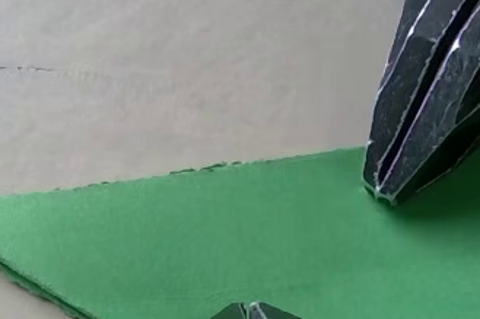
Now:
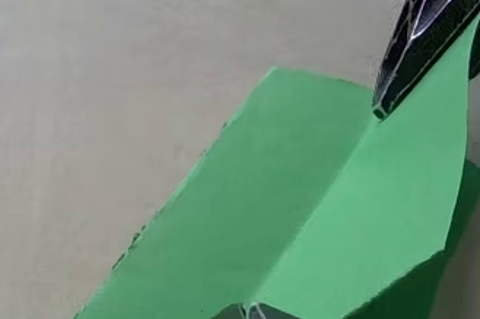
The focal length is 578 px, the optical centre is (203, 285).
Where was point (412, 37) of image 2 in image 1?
moved
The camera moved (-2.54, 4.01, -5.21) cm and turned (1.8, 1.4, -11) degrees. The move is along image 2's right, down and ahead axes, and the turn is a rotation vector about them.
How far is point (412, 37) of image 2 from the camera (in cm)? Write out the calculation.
Match in image 1: it moved, so can't triangulate
Depth ≈ 15.4 cm
